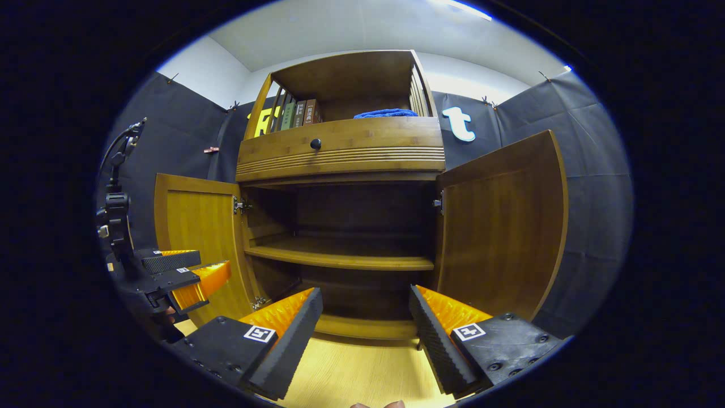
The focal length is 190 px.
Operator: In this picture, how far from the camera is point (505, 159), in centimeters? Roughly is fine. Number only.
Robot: 15
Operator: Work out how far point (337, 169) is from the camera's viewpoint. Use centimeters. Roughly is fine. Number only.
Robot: 38
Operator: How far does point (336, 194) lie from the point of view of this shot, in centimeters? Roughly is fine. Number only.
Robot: 77
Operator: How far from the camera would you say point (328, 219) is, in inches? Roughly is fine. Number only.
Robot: 30
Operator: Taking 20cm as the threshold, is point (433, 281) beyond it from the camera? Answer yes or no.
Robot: yes
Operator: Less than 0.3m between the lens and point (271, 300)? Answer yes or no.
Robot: no
